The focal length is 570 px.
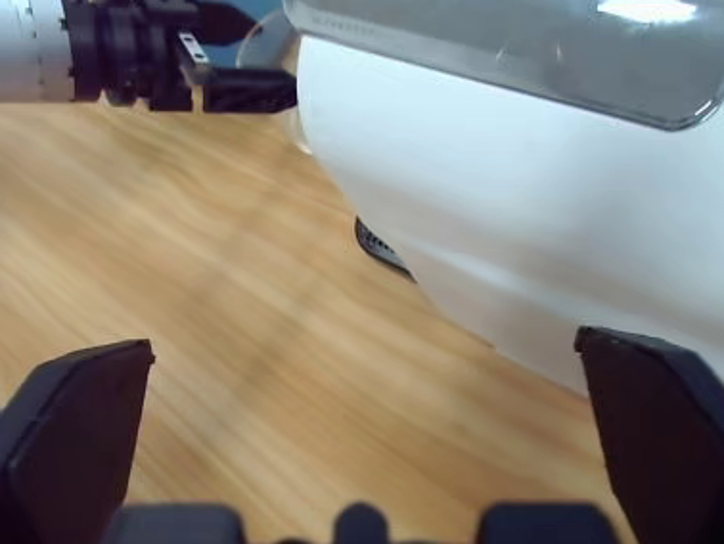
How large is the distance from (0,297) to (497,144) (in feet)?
1.92

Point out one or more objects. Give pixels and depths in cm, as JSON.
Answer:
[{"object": "machine", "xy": [554, 133], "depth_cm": 17.9}]

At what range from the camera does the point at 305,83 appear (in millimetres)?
239

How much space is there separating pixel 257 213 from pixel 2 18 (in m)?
0.22

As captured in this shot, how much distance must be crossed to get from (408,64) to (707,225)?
0.11 m

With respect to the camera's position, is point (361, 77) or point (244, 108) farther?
point (244, 108)

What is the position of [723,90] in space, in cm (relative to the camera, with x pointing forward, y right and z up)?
(15.3, 9.1, 4.5)

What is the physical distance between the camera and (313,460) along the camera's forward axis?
0.39 m

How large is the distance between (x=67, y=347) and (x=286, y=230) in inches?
9.49

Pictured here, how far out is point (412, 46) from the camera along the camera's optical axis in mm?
207

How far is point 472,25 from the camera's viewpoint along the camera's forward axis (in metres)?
0.20

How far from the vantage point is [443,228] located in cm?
24.0

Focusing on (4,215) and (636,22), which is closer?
(636,22)

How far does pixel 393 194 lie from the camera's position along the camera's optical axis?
9.51 inches

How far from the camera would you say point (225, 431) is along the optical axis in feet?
1.40

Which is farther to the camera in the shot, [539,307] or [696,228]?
[539,307]

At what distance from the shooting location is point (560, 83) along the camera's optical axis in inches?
6.98

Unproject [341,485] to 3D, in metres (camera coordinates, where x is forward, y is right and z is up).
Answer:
(0.373, -0.014, -0.146)
